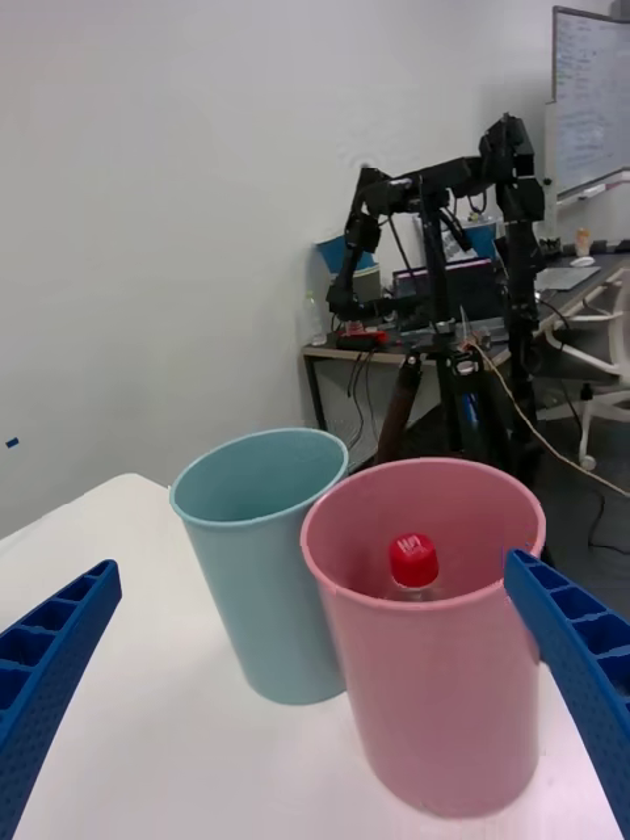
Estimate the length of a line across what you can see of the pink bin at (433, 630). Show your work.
True size ≈ 26.8 cm
Edge pixels: (413, 808), (426, 459)
Size in the image = sqrt((426 - 413)^2 + (808 - 459)^2) = 349 px
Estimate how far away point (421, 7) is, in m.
2.148
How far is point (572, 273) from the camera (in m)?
2.216
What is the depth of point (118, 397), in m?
1.539
